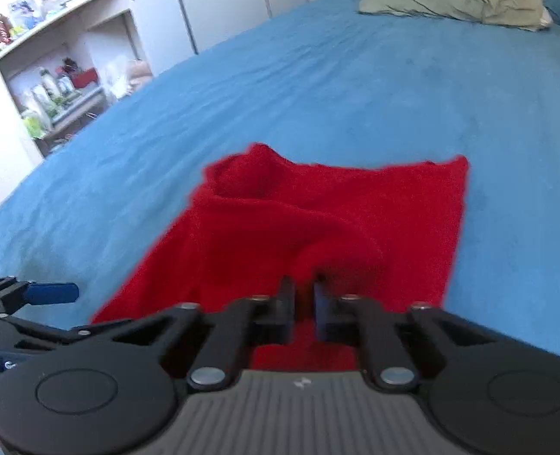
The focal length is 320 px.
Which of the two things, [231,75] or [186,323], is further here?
[231,75]

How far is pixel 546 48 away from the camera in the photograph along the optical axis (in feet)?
1.761

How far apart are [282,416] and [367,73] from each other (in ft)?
1.922

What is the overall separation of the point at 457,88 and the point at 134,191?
0.489 meters

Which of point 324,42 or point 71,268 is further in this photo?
point 324,42

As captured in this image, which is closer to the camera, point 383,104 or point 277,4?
point 383,104

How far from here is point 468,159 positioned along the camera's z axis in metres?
0.280

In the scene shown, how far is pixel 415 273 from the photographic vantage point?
0.569 ft

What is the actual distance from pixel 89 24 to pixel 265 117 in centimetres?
88.2

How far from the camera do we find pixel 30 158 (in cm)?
83.7

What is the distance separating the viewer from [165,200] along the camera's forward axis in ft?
1.083

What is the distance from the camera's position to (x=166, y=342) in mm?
70

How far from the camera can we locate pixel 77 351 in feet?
0.197

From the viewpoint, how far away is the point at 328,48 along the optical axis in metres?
0.688

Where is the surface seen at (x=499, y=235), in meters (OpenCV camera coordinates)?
(0.167, 0.007, 0.205)

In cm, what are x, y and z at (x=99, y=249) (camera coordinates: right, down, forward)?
(-18.7, 2.4, 29.4)

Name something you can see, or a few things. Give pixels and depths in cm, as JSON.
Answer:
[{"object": "shelf", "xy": [59, 87], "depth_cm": 90.9}, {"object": "small pale emblem", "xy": [301, 383], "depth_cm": 5.7}]

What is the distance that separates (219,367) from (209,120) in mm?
461
